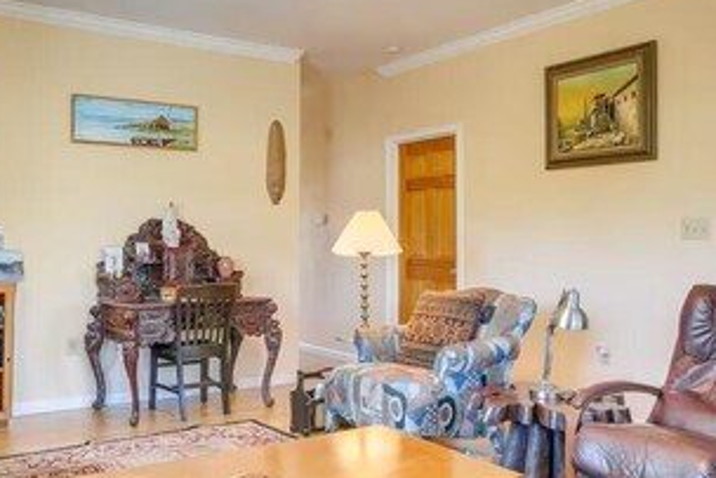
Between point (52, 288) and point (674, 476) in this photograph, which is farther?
point (52, 288)

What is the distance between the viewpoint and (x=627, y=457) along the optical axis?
2593 mm

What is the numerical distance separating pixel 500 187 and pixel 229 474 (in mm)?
3597

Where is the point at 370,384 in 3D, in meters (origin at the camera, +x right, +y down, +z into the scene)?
(0.06, 0.75, 3.65)

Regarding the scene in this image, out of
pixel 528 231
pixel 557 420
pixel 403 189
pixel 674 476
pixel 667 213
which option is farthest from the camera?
pixel 403 189

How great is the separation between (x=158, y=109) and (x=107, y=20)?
0.69 meters

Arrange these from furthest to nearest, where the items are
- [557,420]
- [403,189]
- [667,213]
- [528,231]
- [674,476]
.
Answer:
[403,189] → [528,231] → [667,213] → [557,420] → [674,476]

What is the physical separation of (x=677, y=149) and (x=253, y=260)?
302 cm

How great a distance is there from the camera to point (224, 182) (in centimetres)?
535

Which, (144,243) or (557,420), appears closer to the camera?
(557,420)

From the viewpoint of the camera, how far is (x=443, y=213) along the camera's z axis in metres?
5.89

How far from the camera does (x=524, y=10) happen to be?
478 cm

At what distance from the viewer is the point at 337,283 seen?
6.87 m

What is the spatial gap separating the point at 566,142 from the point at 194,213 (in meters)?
2.66

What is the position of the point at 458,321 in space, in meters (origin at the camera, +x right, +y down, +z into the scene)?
(0.56, 0.47, 4.10)

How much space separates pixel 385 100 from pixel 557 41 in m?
1.85

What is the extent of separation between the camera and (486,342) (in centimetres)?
372

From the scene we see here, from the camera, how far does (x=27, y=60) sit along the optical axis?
14.7 ft

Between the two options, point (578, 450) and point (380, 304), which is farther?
point (380, 304)

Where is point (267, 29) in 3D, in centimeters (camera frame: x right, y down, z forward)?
(-66, -150, 505)

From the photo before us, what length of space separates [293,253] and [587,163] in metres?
2.32

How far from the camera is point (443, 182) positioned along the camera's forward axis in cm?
590

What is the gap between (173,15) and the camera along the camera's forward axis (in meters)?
4.67
